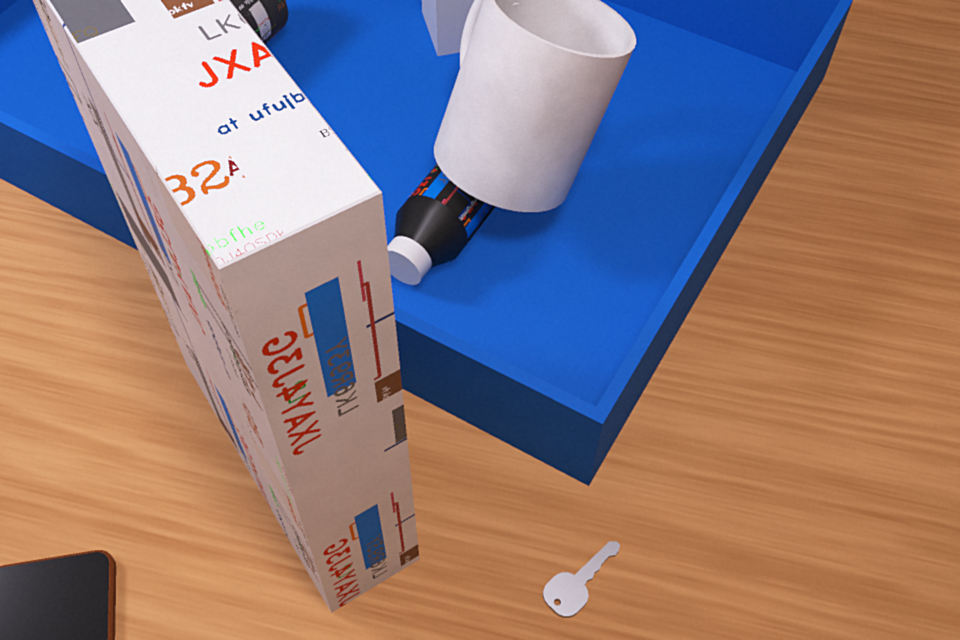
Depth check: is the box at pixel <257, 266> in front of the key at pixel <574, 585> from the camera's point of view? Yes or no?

Yes

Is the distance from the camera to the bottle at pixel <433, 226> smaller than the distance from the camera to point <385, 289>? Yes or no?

No

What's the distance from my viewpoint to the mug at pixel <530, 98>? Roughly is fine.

585 mm

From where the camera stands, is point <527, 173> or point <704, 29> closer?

Point <527, 173>

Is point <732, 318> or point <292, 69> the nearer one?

Point <732, 318>

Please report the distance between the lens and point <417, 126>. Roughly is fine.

761 mm

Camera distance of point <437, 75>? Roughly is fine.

792 mm

